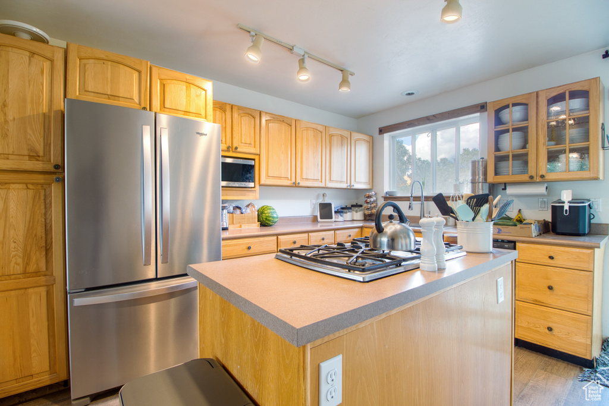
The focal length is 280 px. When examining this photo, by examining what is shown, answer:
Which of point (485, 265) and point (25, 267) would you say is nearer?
point (485, 265)

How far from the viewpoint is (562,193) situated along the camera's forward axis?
2.29m

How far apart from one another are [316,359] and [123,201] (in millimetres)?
1640

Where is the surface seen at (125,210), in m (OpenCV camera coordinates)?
(-1.12, 0.04, 1.74)

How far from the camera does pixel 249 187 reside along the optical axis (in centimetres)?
286

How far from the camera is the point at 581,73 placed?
2422mm

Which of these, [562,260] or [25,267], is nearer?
[25,267]

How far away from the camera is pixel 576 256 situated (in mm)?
2012

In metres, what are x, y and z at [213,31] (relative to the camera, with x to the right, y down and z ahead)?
(-0.67, -1.27, 2.05)

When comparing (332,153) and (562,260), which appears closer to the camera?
(562,260)

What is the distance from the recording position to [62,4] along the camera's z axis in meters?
1.74

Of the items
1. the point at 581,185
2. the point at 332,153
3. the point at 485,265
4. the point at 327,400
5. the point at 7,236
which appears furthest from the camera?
the point at 332,153

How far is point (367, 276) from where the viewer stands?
88 centimetres

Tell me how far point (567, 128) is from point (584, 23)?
0.76m

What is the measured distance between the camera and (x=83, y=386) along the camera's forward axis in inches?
65.2

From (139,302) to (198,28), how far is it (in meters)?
1.94

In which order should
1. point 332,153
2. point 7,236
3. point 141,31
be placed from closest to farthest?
point 7,236, point 141,31, point 332,153

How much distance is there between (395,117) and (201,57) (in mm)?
2564

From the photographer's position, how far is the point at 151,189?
1.81 m

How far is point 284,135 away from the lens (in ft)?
10.2

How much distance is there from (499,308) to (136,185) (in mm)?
2154

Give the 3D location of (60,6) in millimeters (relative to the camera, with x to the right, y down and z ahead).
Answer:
(-1539, -1244, 1757)

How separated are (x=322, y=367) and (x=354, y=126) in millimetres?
4115
